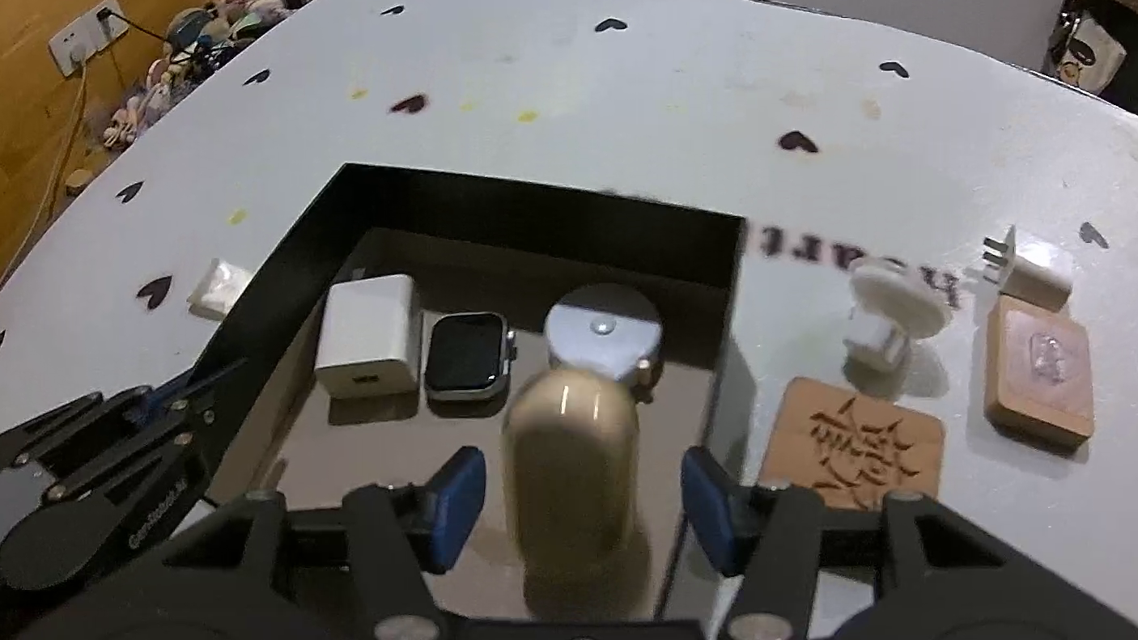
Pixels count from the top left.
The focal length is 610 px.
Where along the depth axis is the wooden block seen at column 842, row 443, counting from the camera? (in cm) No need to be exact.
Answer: About 22 cm
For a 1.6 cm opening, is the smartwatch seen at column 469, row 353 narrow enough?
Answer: No
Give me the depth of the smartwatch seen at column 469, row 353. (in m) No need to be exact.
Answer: About 0.26 m
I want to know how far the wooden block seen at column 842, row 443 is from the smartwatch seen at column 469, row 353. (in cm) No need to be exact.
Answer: About 16 cm
